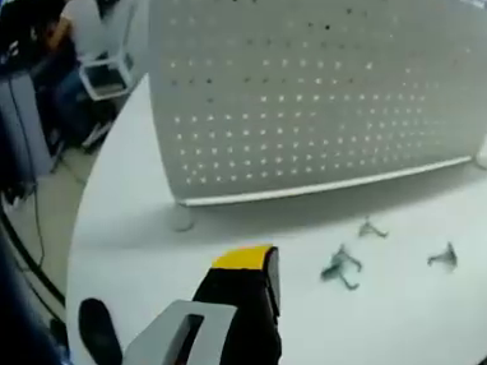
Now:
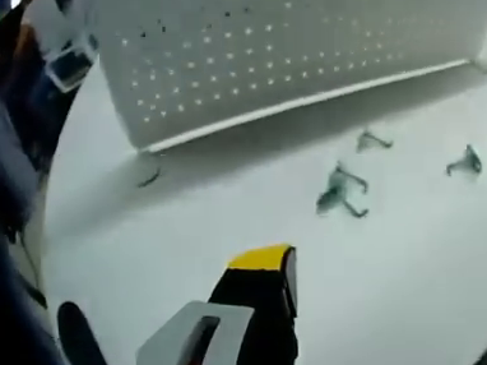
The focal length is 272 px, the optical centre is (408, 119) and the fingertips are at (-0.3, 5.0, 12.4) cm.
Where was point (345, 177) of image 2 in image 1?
[345, 257]
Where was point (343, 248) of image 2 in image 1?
[335, 314]
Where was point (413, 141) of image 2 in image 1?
[405, 233]
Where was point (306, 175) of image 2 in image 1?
[314, 250]
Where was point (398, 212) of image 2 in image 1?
[383, 292]
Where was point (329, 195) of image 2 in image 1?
[331, 271]
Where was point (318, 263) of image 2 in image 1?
[312, 322]
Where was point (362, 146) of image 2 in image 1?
[362, 233]
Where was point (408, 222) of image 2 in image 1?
[388, 299]
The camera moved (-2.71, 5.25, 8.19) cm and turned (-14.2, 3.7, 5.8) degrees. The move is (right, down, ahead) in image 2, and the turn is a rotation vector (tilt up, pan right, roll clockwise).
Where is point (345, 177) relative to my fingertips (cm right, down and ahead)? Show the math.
Same point in image 1: (345, 257)
Lens distortion: too large to triangulate
Estimated depth: about 29.4 cm
Right of the camera: about -7.1 cm
Down from the camera: about 6.5 cm
Offset = (right, down, depth) - fingertips = (-7.1, 6.5, 29.4) - (-0.3, 5.0, 12.4) = (-6.8, 1.5, 17.0) cm
Is that point where the fingertips would close? no
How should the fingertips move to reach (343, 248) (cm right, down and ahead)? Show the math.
Same point in image 1: (335, 314)
Lens distortion: too large to triangulate
Estimated depth: about 22.5 cm
Right of the camera: about -6.0 cm
Down from the camera: about 11.9 cm
Offset = (right, down, depth) - fingertips = (-6.0, 11.9, 22.5) - (-0.3, 5.0, 12.4) = (-5.7, 6.9, 10.1) cm
Is that point where the fingertips would close? no
